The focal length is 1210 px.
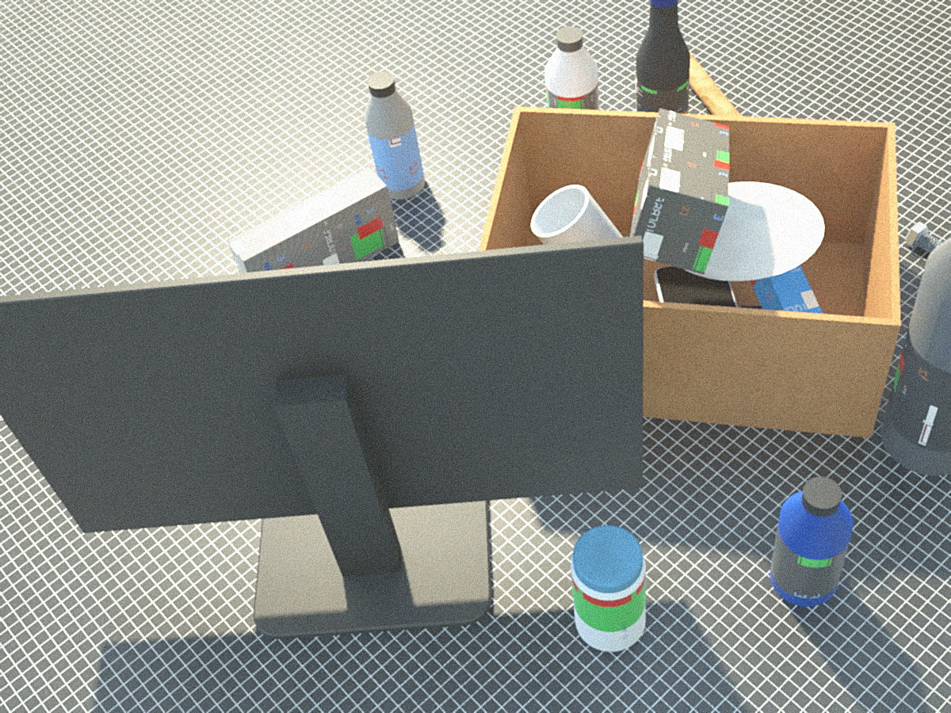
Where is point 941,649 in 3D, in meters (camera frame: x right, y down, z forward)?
(0.396, 0.249, 1.028)

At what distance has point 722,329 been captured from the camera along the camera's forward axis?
1.081 metres

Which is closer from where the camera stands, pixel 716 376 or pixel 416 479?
pixel 416 479

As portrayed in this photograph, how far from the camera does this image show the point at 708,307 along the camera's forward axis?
3.502ft

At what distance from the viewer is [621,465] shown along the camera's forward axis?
40.75 inches

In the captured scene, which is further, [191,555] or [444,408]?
[191,555]

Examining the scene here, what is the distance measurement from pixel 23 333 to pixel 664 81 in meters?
0.755

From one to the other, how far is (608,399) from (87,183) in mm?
853

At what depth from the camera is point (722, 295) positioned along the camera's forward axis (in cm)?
126.5

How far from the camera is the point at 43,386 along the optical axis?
926mm

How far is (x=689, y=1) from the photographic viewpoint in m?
1.618

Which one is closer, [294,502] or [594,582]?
[594,582]

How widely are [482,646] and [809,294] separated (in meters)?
0.468

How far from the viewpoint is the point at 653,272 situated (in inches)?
52.06

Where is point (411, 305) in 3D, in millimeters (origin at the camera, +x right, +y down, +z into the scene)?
(-46, -37, 865)

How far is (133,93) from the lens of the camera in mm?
1623

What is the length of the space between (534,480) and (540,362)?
0.166 metres
